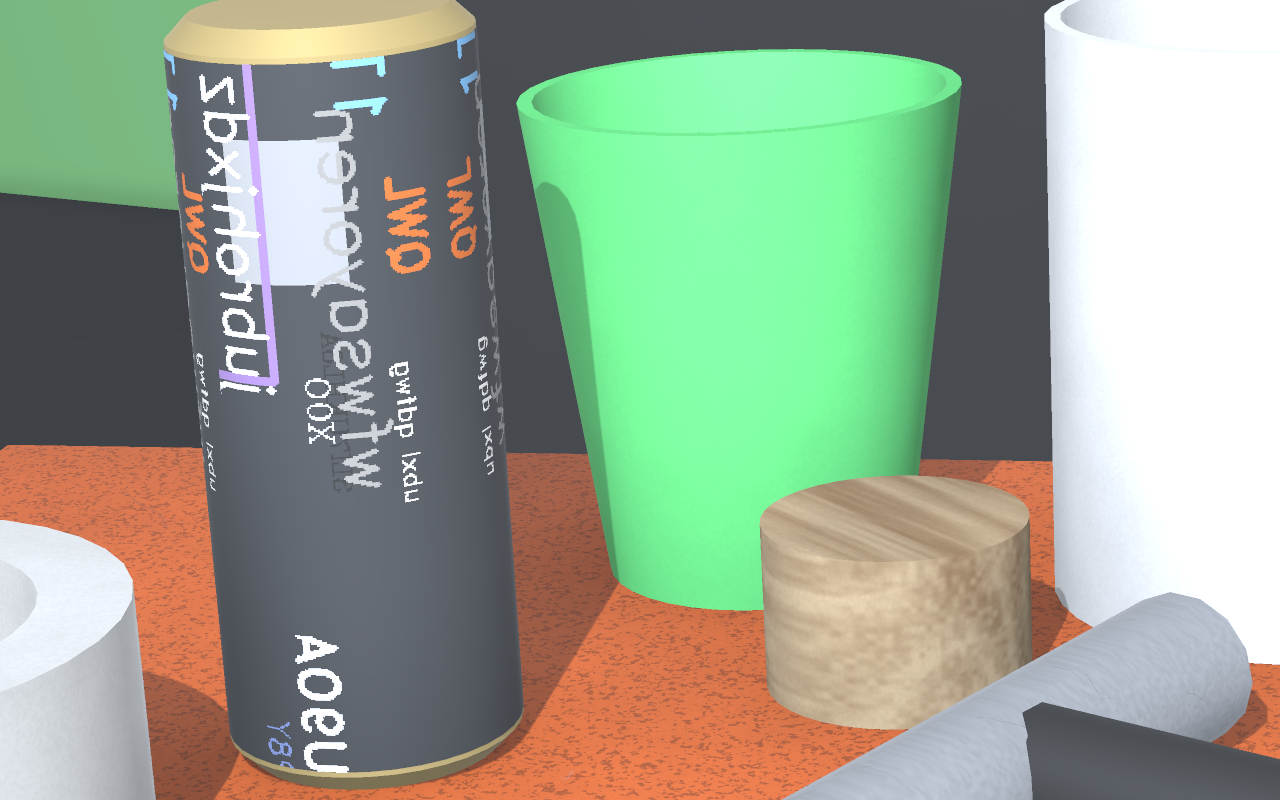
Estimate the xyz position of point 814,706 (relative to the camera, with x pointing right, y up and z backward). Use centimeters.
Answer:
(3.2, -5.5, -57.3)

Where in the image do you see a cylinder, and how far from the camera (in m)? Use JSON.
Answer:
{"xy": [893, 597], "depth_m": 0.560}

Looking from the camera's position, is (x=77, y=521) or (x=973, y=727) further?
(x=77, y=521)

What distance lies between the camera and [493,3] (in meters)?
1.019

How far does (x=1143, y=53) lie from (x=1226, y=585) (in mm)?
100

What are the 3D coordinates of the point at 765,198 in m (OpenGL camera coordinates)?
(0.024, 0.038, -0.595)

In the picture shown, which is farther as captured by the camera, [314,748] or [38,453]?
[38,453]

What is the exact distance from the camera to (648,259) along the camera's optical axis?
60.4cm

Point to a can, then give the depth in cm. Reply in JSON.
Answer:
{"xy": [348, 383], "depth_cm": 52.9}

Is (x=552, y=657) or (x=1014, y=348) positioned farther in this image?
(x=1014, y=348)

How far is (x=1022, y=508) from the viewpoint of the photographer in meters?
0.582

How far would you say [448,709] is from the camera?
55.0 cm

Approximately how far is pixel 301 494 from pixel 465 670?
0.044m

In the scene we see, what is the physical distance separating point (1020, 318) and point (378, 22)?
1.704 ft

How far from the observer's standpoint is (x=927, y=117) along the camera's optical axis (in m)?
0.607

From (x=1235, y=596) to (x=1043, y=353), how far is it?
16.93 inches

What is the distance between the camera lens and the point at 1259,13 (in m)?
0.639

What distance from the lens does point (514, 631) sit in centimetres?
56.5

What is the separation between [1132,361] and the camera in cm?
58.5
